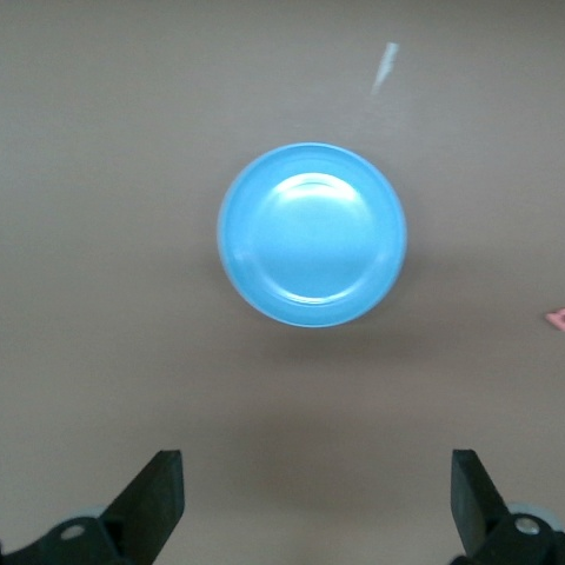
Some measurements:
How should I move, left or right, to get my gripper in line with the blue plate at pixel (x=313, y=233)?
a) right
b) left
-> b
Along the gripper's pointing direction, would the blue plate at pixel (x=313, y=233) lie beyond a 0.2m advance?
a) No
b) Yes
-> b
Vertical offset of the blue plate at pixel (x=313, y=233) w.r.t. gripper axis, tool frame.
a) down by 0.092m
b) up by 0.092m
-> b
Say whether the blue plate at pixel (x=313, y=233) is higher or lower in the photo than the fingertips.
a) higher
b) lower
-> a
